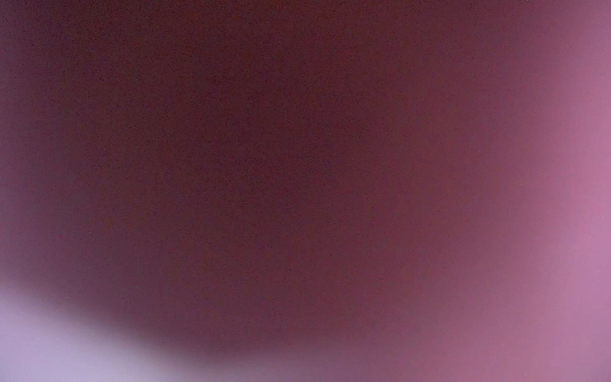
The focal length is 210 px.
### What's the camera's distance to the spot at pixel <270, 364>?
3.7cm

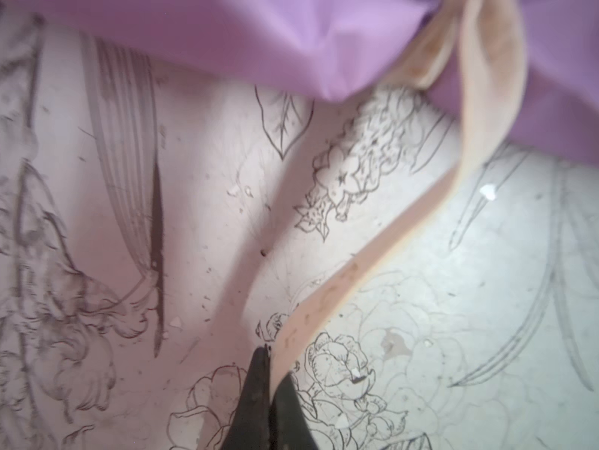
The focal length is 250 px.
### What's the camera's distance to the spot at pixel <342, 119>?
10.4cm

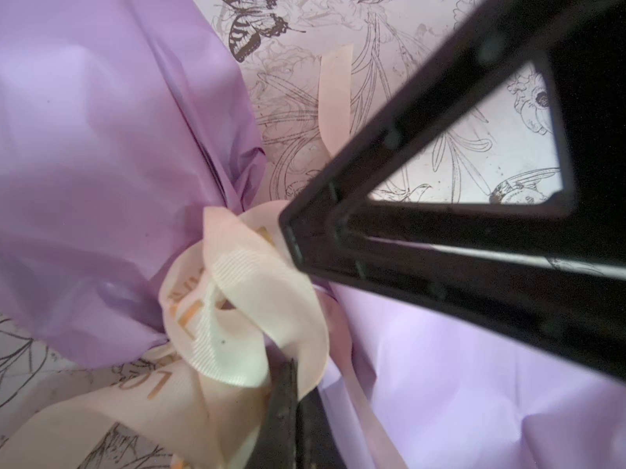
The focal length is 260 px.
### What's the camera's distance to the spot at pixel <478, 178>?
20.8cm

